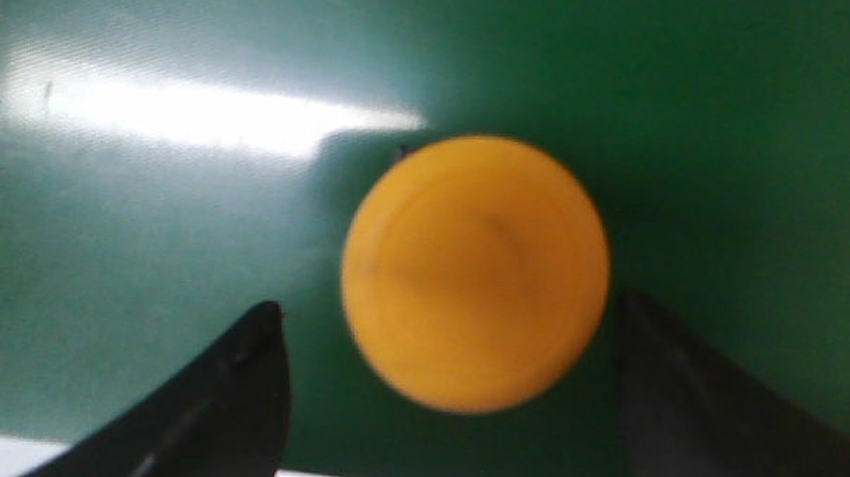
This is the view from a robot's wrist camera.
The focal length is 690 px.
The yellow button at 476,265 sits 1.5 centimetres from the gripper's fingertips.
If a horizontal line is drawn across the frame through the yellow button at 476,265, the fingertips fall below it.
